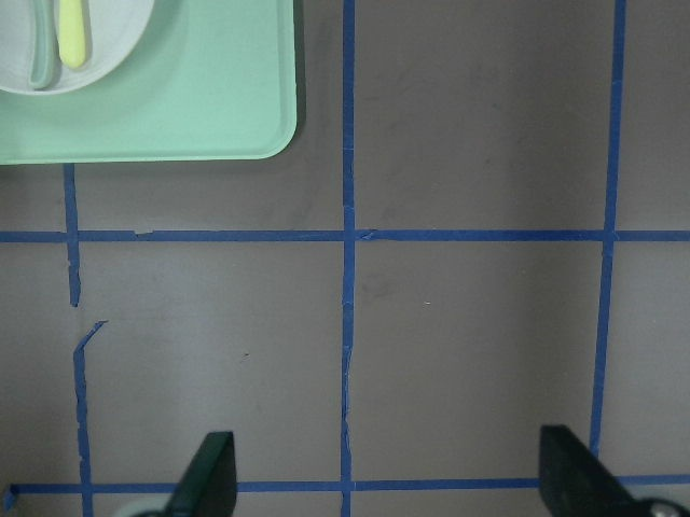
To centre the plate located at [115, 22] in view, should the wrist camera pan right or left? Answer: Left
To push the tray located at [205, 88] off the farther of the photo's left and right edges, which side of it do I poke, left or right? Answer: Left
